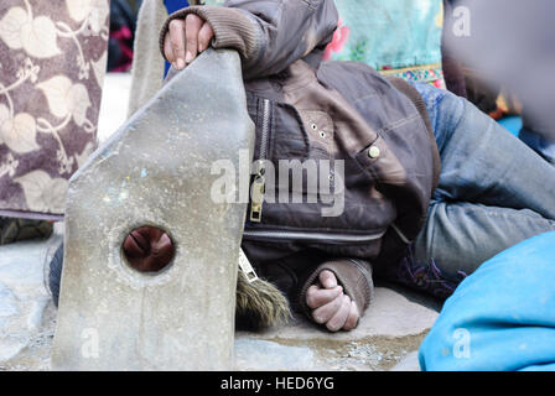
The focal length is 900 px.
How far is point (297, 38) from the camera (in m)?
1.26
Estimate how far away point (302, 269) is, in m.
1.33
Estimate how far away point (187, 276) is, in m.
1.12
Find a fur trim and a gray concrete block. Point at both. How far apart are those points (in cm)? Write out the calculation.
Fur trim: pixel (259, 305), depth ~ 124.6 cm
Gray concrete block: pixel (171, 206), depth ~ 111.8 cm
Difference across the image ~ 17.4 cm
Depth difference = 124.6 - 111.8 = 12.8 cm
Straight-line distance = sqrt(difference across the image**2 + depth difference**2) = sqrt(17.4**2 + 12.8**2) = 21.6 cm
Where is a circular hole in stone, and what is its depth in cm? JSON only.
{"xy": [148, 249], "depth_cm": 120.0}
